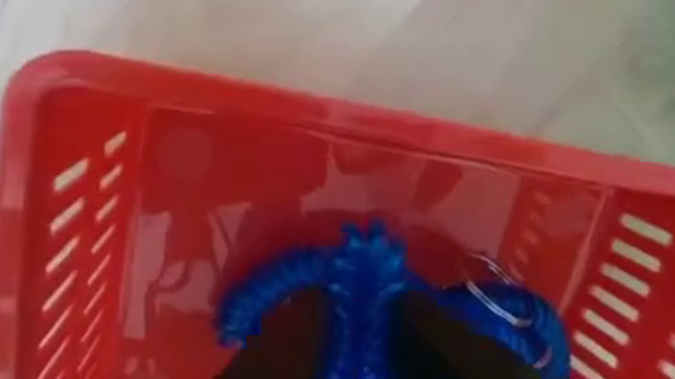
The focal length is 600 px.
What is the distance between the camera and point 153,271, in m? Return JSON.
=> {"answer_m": 0.14}
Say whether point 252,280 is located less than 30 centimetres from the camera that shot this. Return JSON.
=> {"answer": true}
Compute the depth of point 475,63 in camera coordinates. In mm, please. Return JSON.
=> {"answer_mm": 144}
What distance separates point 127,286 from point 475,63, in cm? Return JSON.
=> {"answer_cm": 10}
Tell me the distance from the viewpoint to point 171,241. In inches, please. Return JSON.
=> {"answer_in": 5}
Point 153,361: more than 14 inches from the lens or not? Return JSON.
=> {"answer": false}
